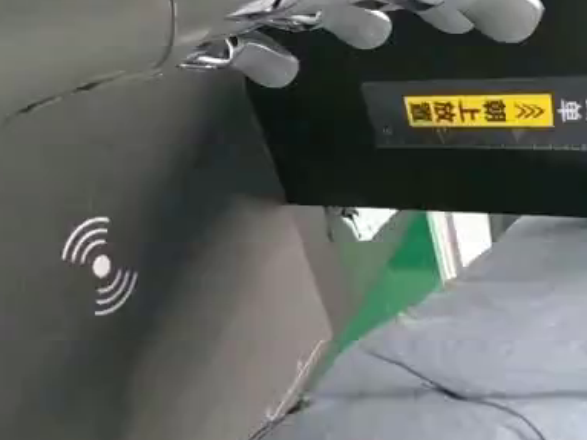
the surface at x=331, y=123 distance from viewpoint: 433 mm
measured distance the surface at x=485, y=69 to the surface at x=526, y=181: 77 mm
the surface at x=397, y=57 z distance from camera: 383 mm
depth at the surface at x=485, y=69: 361 mm
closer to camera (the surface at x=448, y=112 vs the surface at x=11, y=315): the surface at x=11, y=315
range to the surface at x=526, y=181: 390 mm
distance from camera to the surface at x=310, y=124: 443 mm
